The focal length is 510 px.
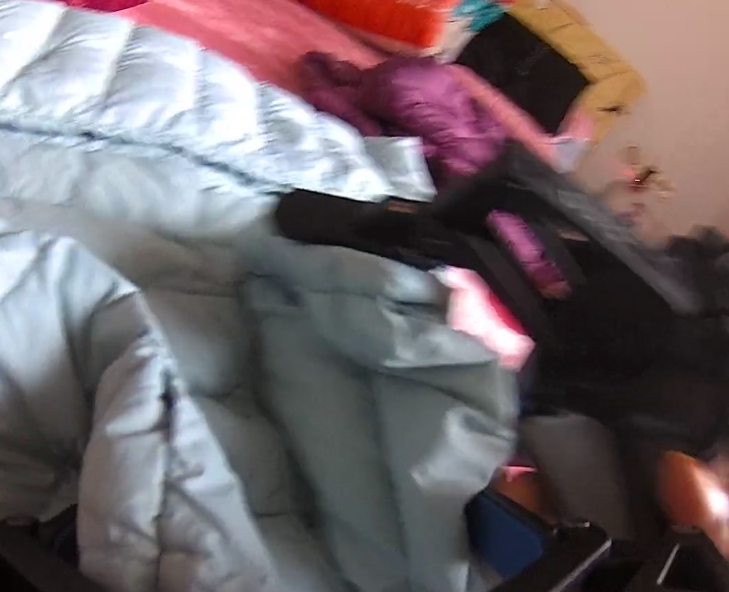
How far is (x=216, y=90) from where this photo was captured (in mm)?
268

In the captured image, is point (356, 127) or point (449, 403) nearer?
point (449, 403)

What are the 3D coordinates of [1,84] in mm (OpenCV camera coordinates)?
(-152, -101, 169)

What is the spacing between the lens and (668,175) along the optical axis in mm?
1539

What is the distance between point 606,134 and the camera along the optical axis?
1.541 m

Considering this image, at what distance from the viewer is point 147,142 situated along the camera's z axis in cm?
21.4

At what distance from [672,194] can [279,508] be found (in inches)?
73.24

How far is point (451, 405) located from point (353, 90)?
1.631 feet

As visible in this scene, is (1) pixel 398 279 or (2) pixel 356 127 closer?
(1) pixel 398 279

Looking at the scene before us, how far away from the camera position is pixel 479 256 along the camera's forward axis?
14.2cm

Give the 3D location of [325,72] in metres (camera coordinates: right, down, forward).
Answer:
(-0.043, -0.295, 0.628)

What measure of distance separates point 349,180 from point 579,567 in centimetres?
25.6

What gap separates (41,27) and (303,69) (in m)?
0.445

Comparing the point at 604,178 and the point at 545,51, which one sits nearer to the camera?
the point at 545,51

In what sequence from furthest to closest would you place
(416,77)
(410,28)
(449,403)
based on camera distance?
(410,28) > (416,77) > (449,403)

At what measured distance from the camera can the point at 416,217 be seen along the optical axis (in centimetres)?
14.0

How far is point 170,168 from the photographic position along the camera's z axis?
21.6 centimetres

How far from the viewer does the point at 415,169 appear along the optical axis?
0.366 metres

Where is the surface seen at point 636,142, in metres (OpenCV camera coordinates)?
(0.949, -0.555, 1.541)

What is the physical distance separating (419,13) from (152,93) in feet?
3.594

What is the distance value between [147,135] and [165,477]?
6.87 inches

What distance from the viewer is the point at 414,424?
0.131 metres

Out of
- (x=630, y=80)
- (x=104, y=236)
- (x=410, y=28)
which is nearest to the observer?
(x=104, y=236)
